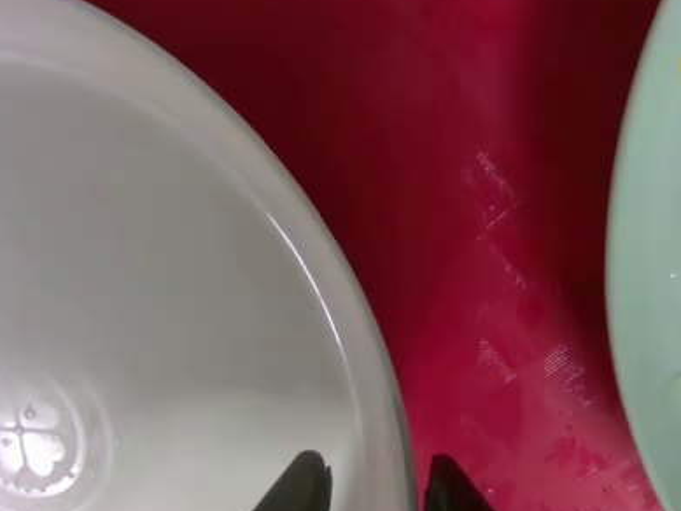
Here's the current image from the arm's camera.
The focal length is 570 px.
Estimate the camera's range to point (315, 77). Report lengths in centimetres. 10.7cm.
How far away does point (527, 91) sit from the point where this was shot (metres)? 0.099m.
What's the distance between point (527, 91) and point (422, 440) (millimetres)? 70mm.
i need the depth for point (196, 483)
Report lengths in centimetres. 11.9cm.
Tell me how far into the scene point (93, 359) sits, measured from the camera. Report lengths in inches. 4.6in.
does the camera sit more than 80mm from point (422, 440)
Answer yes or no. Yes.
